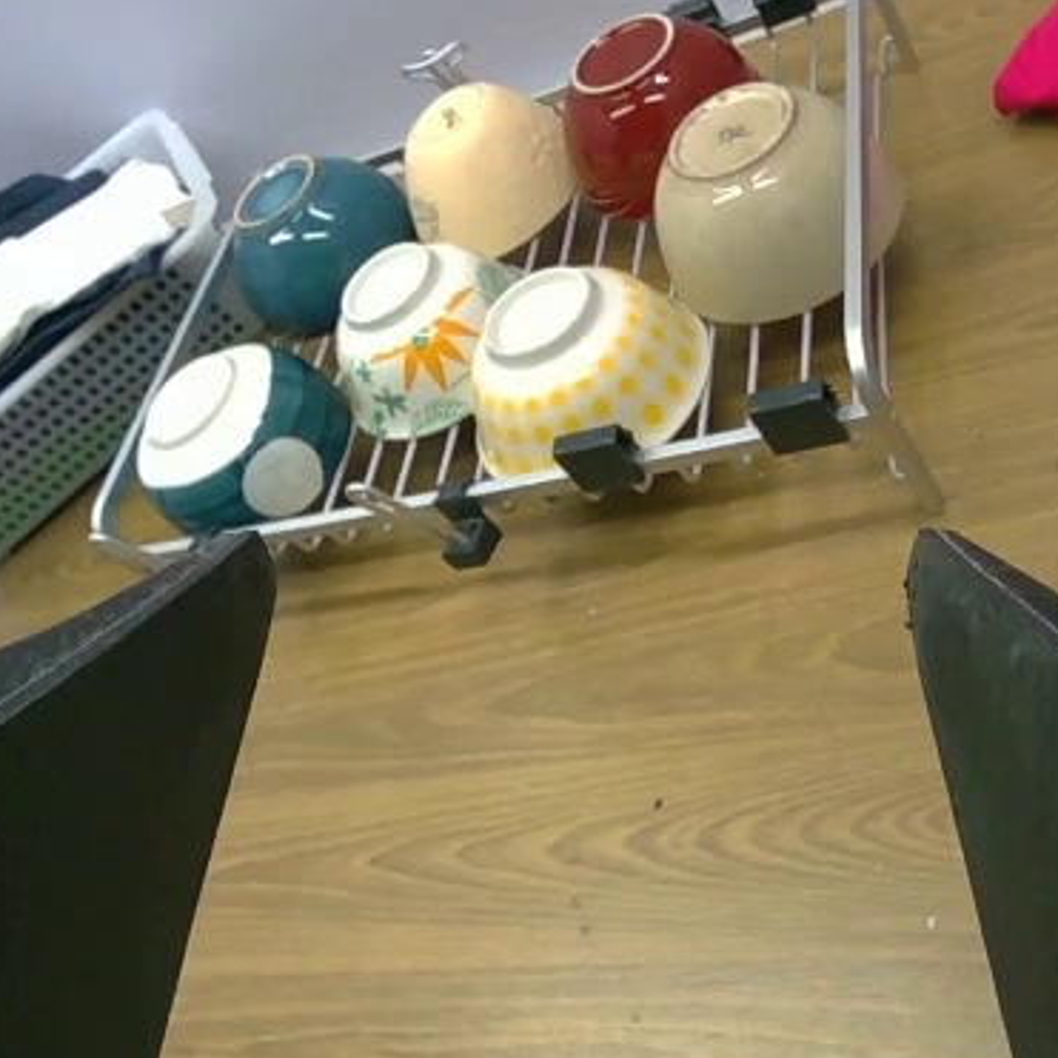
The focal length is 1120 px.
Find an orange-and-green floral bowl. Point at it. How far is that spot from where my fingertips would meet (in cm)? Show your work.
Where the fingertips would meet: at (583, 559), depth ≈ 14.9 cm
Orange-and-green floral bowl: at (417, 315), depth ≈ 55.3 cm
Ahead = object depth − fingertip depth = 55.3 − 14.9 = 40.4 cm
Right of the fingertips ≈ -9.8 cm
Down from the fingertips ≈ -6.7 cm
Straight-line distance = √(ahead² + right² + down²) = √(40.4² + (-9.8)² + (-6.7)²) = 42.1 cm
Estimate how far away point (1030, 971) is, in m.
0.105
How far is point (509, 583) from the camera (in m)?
0.545
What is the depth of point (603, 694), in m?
0.478
